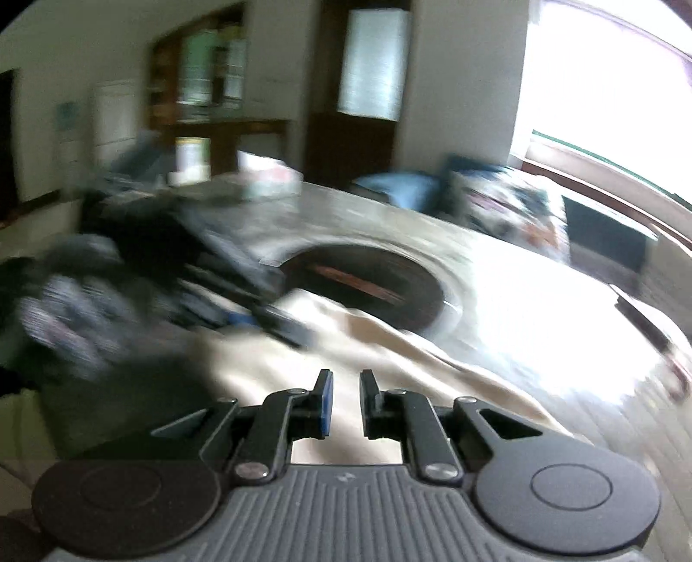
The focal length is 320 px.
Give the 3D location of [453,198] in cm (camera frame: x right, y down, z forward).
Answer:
(55.0, -51.7, 153.2)

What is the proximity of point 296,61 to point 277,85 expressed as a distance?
270mm

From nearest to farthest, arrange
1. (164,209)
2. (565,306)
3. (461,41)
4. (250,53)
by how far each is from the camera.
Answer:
(164,209), (565,306), (461,41), (250,53)

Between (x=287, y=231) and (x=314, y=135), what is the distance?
7.286 feet

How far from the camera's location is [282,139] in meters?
2.393

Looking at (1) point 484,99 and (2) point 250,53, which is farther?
(2) point 250,53

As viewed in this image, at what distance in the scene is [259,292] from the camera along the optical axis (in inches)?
7.37

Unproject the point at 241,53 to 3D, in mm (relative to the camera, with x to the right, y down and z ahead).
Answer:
(-964, -2267, 2205)

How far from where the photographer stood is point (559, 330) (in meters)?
0.338

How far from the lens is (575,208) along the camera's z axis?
4.492 ft

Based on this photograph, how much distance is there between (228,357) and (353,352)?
95 mm

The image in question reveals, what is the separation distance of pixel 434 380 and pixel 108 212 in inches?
9.73

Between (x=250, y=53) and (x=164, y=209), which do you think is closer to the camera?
(x=164, y=209)

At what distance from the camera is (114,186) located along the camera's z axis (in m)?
0.149

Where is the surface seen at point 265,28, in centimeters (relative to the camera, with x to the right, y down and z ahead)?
(-70.0, -235.0, 197.9)

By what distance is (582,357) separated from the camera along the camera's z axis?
294 mm

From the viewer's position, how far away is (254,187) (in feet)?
1.907

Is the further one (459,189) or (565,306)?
(459,189)

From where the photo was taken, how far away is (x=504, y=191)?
4.628 ft

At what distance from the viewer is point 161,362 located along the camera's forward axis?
23.5 cm

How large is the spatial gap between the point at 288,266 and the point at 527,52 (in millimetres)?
1964

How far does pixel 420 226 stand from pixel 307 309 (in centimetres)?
36.6

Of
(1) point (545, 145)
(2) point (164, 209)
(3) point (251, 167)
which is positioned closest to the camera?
(2) point (164, 209)
